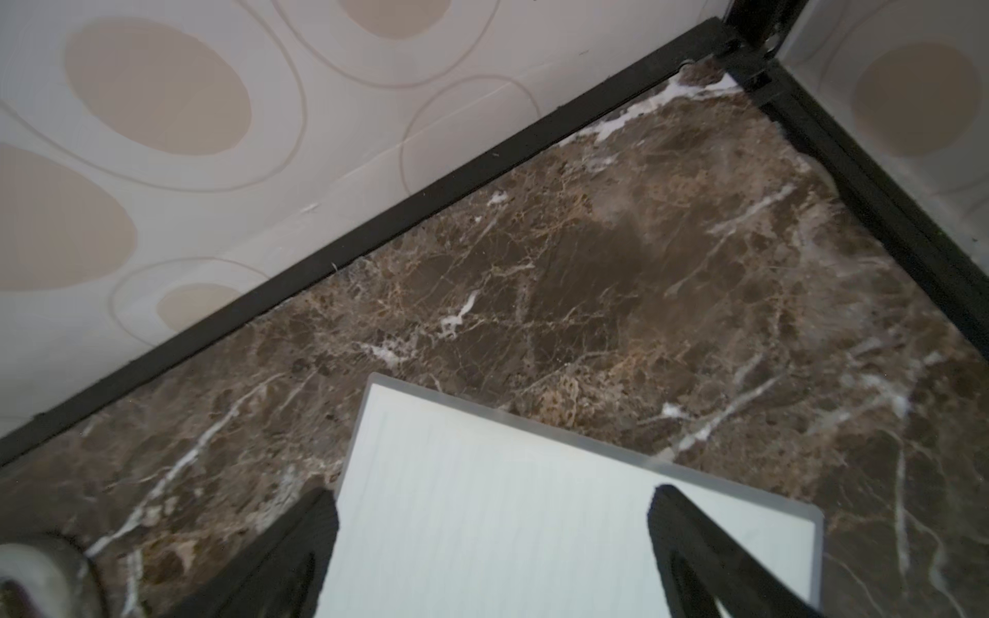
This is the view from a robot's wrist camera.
Question: Calculate the tool-frame translation, excluding approach, that aligns the gripper with the lined notebook @ column 492, row 509. I need it in cm. No need to be exact.
Answer: 0 cm to the left / 7 cm down

Question: How far is the lined notebook @ column 492, row 509 from me, looking through this camera (cm)? No need to be exact.
Answer: 17 cm

